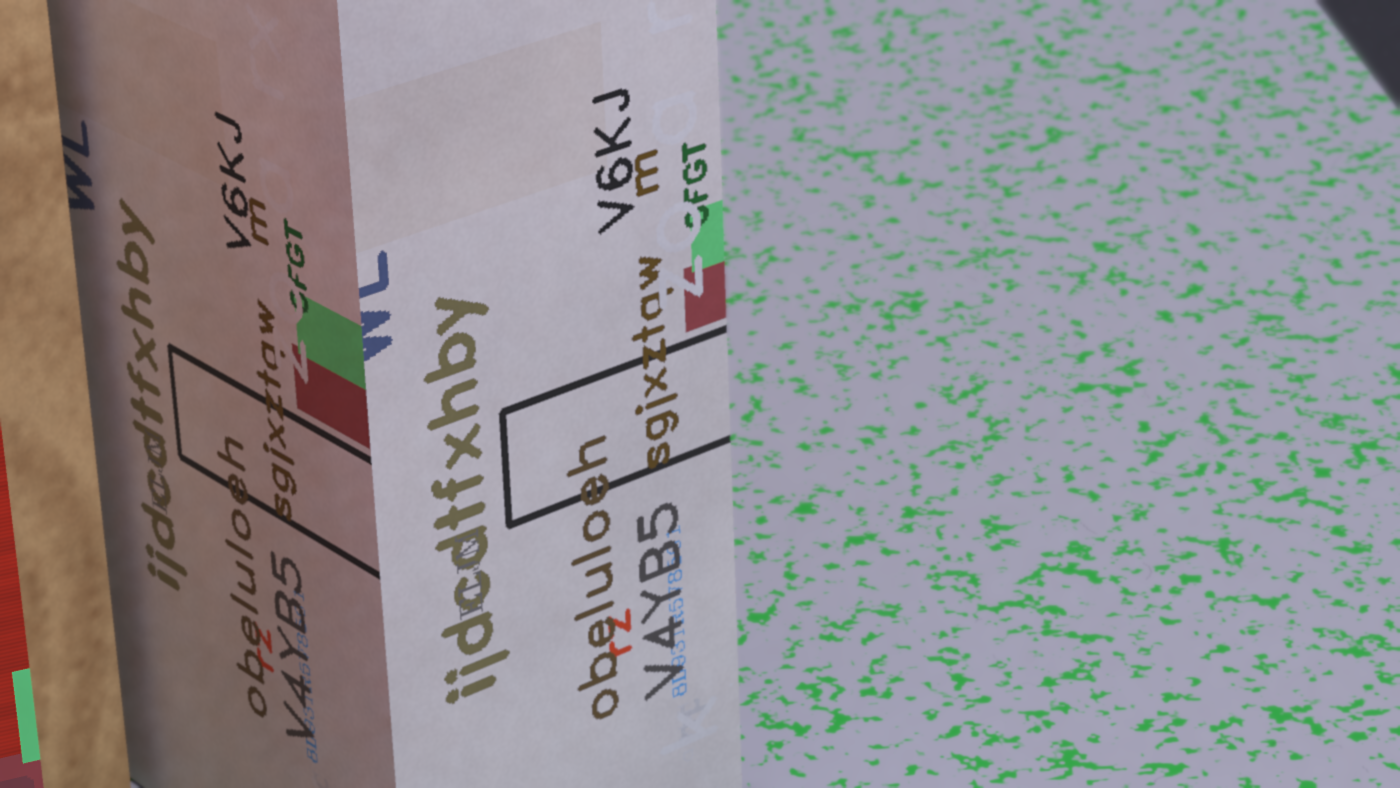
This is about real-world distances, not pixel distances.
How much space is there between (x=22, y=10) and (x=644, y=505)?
0.120 m

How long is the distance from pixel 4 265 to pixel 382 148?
8.1 centimetres

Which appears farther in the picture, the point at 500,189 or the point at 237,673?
the point at 237,673

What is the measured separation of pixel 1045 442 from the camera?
2.607 feet

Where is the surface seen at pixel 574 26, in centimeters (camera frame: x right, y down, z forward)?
(-1.8, -5.3, 59.4)

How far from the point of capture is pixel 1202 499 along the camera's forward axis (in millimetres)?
771

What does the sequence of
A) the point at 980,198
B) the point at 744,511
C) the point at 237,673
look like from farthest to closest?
the point at 980,198
the point at 744,511
the point at 237,673

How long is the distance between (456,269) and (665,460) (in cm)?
5.7

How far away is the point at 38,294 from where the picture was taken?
635 millimetres

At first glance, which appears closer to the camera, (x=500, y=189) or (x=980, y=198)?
(x=500, y=189)

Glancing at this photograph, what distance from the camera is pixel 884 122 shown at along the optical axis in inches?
37.26

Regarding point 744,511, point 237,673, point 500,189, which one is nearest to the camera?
point 500,189

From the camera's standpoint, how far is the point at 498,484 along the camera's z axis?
613 mm

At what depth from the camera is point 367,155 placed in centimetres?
57.7

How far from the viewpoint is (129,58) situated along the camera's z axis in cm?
61.6

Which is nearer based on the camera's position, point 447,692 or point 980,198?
point 447,692

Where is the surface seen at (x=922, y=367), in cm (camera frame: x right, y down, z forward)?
(4.5, -0.5, 82.7)

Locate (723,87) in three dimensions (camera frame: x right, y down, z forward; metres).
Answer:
(0.006, -0.072, 0.970)

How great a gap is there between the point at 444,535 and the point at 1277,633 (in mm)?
181

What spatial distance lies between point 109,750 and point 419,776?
75 mm

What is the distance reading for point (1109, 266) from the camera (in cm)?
86.9

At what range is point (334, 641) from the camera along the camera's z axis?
2.035 feet

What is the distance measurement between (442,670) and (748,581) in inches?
5.45
